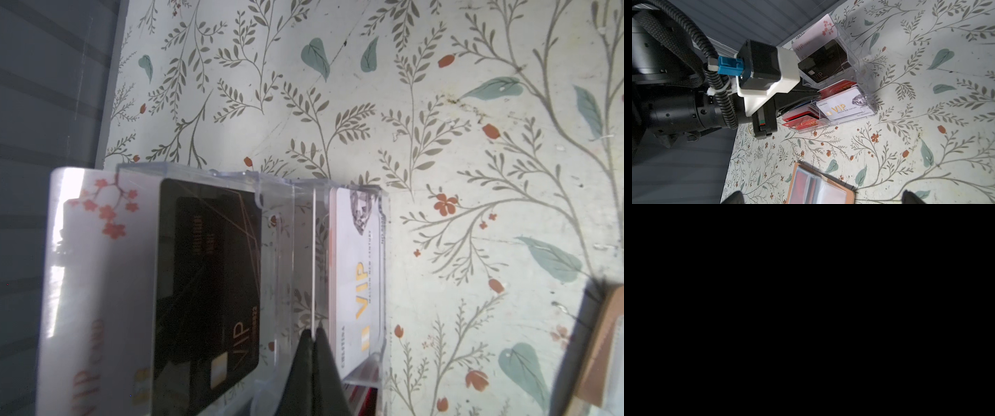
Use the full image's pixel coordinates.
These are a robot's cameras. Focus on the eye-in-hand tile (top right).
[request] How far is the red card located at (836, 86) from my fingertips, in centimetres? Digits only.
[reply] 18.1
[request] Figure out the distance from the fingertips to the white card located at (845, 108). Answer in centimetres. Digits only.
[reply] 18.4
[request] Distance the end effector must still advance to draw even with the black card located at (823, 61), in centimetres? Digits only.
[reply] 20.1
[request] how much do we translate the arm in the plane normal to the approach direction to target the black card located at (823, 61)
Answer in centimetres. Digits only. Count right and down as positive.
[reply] (+0.4, -3.6)
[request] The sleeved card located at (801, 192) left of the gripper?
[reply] yep
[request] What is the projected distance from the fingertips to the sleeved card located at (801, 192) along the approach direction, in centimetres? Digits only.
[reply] 14.4
